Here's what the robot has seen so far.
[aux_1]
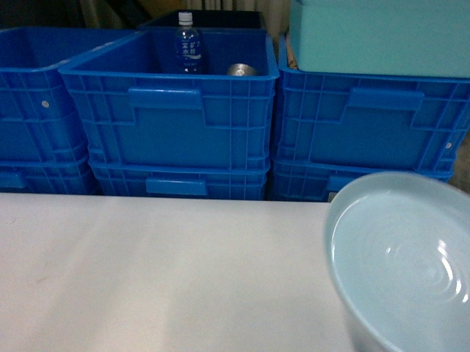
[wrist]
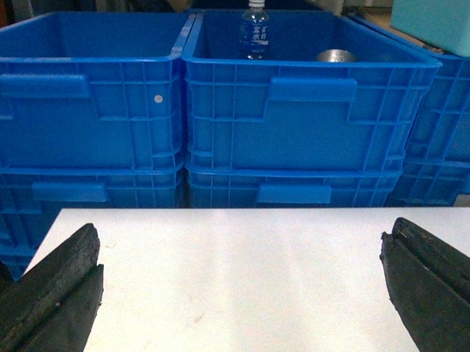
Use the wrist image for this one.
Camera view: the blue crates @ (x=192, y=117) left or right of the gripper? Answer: left
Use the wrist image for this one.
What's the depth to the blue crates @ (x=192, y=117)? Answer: 17.7 in
